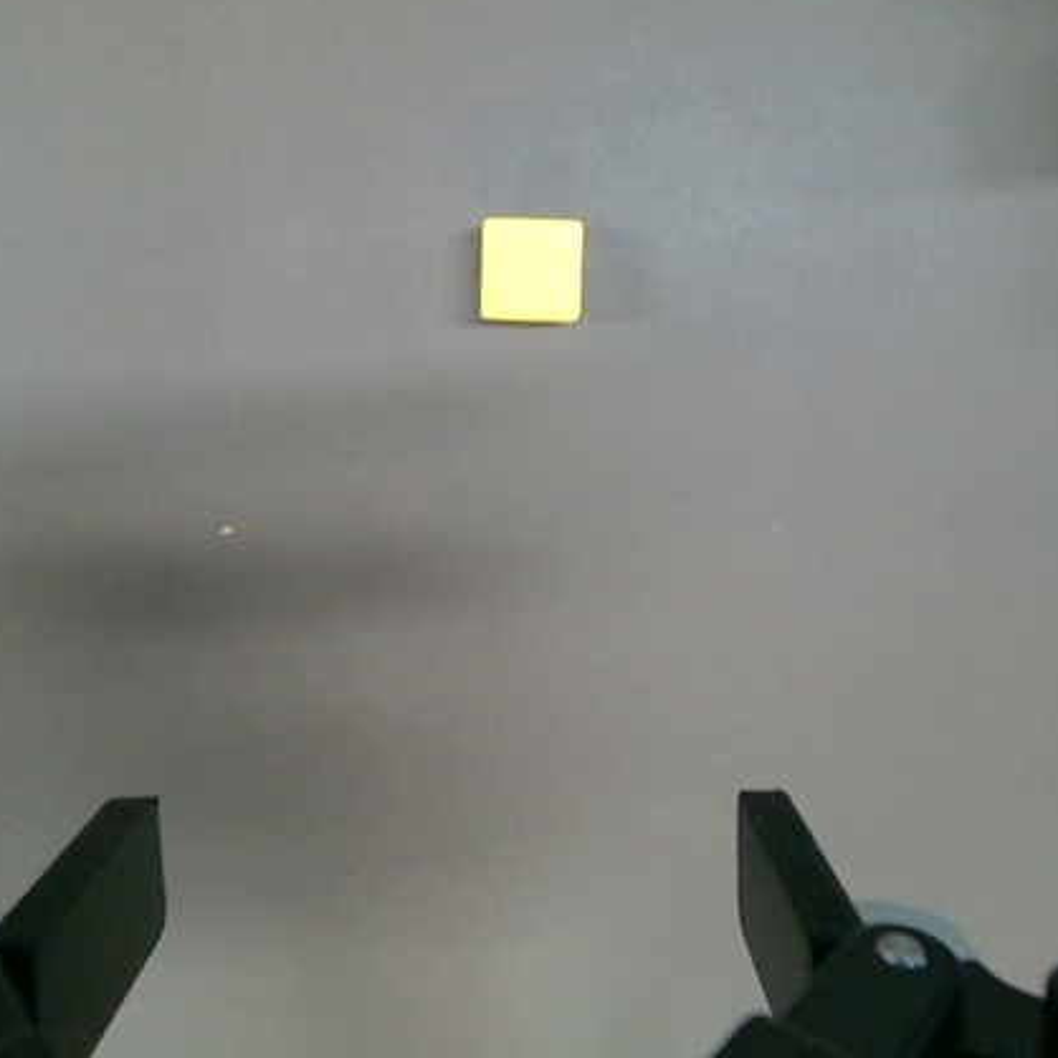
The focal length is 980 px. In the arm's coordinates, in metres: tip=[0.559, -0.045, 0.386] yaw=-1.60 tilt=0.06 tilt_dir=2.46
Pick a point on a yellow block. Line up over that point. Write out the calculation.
Yellow block: pixel (527, 254)
Spot straight below the gripper: (512, 450)
Offset right in the picture ≈ 0.010 m
Offset up in the picture ≈ 0.105 m
Picture right, in the arm's axes = (cos(yaw), sin(yaw)) = (cos(-1.60), sin(-1.60)) = (-0.029, -1.000)
Picture up, in the arm's axes = (-sin(yaw), cos(yaw)) = (1.000, -0.029)
Move = offset right × picture right + offset up × picture up = 0.010 × (-0.029, -1.000) + 0.105 × (1.000, -0.029) = (0.105, -0.013) m
Target = tip + move = (0.559, -0.045) + (0.105, -0.013) = (0.664, -0.058) m
Length of the move = √(0.105² + (-0.013)²) = 0.106 m
Lined up already (within 0.02 m)? 0.106 ≥ 0.02, so no
